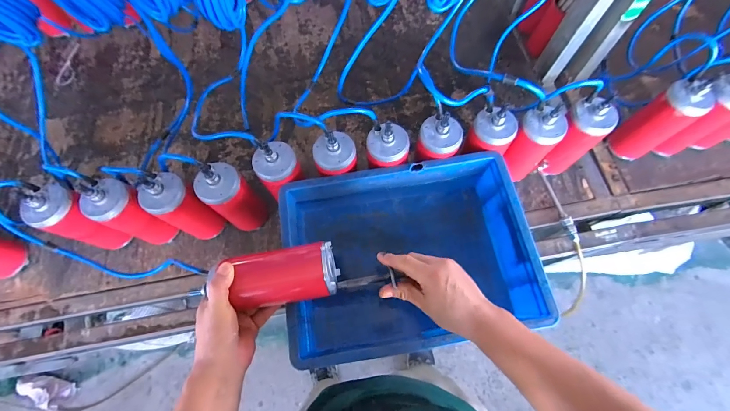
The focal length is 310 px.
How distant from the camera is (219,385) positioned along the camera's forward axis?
373mm

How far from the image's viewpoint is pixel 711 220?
2.125 ft

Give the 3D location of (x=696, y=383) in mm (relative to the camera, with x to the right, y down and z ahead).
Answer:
(1281, 689, 1209)

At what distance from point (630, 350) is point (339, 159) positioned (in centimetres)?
149.5

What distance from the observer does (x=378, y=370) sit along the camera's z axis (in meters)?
1.241

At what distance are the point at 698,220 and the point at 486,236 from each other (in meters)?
0.455

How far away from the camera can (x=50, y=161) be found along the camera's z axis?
0.629 metres

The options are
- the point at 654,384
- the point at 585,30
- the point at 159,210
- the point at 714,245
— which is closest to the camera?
the point at 159,210

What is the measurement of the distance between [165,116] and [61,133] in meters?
0.246

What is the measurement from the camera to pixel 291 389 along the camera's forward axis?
125.3 centimetres

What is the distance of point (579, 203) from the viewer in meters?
0.678

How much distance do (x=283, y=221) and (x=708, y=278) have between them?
1796mm

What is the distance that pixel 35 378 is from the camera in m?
1.243

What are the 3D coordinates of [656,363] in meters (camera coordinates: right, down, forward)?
(1.164, 0.628, 1.246)

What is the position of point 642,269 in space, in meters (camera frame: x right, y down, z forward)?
(1.183, 0.273, 1.330)

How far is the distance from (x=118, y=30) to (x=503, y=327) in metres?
1.217

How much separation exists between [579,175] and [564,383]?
50.9 centimetres

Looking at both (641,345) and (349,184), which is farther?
(641,345)

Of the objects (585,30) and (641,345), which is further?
(641,345)

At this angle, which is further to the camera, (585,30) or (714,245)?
(714,245)

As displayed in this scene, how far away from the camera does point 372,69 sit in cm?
84.2

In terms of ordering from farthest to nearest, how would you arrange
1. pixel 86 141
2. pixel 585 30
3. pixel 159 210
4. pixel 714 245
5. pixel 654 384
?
pixel 714 245 → pixel 654 384 → pixel 86 141 → pixel 585 30 → pixel 159 210

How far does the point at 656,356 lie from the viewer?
1255 millimetres
